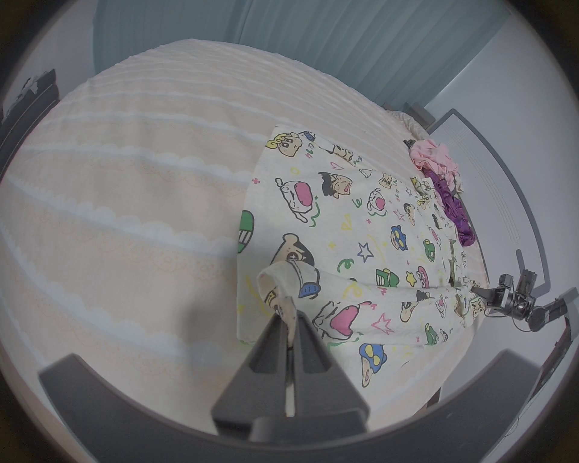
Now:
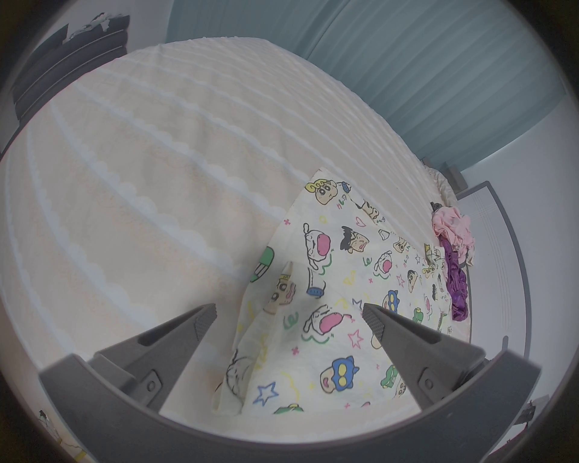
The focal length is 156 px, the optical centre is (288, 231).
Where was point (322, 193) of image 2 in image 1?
[286, 146]
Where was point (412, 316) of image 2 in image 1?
[424, 249]
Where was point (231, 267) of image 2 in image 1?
[207, 246]
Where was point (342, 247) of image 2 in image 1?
[326, 192]
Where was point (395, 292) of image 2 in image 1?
[398, 227]
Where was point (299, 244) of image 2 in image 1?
[276, 199]
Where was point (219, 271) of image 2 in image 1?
[196, 254]
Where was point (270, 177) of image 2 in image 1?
[225, 146]
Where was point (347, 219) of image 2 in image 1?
[322, 166]
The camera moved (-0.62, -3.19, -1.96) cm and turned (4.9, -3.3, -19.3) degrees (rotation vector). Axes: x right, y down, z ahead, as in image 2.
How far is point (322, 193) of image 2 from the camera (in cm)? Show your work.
In image 1: (286, 146)
Lens distortion: too large to triangulate
Depth by eye ≈ 21.0 cm
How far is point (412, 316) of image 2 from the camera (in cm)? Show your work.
In image 1: (424, 249)
Lens distortion: too large to triangulate
Depth by eye ≈ 22.9 cm
